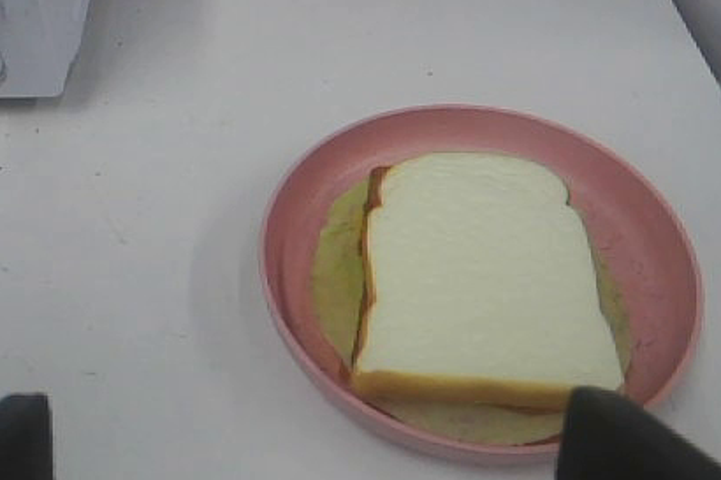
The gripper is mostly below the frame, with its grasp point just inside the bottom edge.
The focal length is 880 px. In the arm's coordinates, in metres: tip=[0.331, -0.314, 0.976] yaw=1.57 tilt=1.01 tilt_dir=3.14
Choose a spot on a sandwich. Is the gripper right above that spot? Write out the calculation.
Sandwich: at (482, 280)
Spot straight below the gripper: below the image
Offset right in the image: about 0.084 m
Offset up in the image: about 0.164 m
Image right, in the arm's axes = (cos(yaw), sin(yaw)) = (cos(1.57), sin(1.57)) = (0.001, 1.000)
Image up, in the arm's axes = (-sin(yaw), cos(yaw)) = (-1.000, 0.001)
Move = offset right * image right + offset up * image up = 0.084 * (0.001, 1.000) + 0.164 * (-1.000, 0.001) = (-0.164, 0.084) m
New position = tip + move = (0.331, -0.314) + (-0.164, 0.084) = (0.167, -0.230) m
Length of the move = sqrt((-0.164)^2 + 0.084^2) = 0.184 m
Lined up (within 0.02 m)? 0.184 >= 0.02, so no
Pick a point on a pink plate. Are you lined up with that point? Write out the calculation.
Pink plate: at (306, 315)
Spot straight below the gripper: below the image
Offset right in the image: about 0.008 m
Offset up in the image: about 0.170 m
Image right, in the arm's axes = (cos(yaw), sin(yaw)) = (cos(1.57), sin(1.57)) = (0.001, 1.000)
Image up, in the arm's axes = (-sin(yaw), cos(yaw)) = (-1.000, 0.001)
Move = offset right * image right + offset up * image up = 0.008 * (0.001, 1.000) + 0.170 * (-1.000, 0.001) = (-0.170, 0.008) m
New position = tip + move = (0.331, -0.314) + (-0.170, 0.008) = (0.161, -0.306) m
Length of the move = sqrt((-0.170)^2 + 0.008^2) = 0.170 m
Lined up (within 0.02 m)? 0.170 >= 0.02, so no
